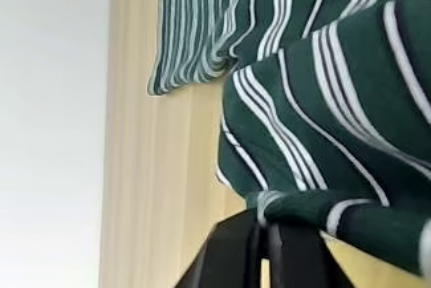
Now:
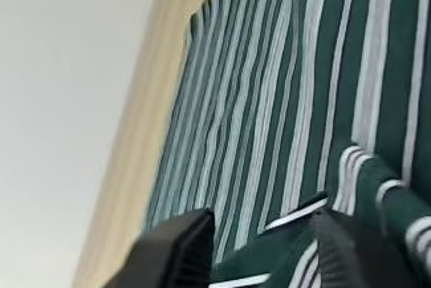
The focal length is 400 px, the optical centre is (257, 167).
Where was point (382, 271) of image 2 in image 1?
on the gripper
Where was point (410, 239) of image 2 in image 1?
moved
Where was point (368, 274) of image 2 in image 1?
on the gripper
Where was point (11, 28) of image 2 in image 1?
out of view
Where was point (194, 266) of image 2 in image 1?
on the gripper
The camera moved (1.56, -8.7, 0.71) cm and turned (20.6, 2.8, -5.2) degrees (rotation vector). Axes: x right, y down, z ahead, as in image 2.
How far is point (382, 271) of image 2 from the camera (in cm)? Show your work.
In image 1: it moves with the camera, so can't triangulate
Depth by eye ≈ 6.7 cm
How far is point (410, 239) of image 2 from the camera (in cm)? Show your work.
In image 1: it moved, so can't triangulate
Depth by eye ≈ 7.7 cm
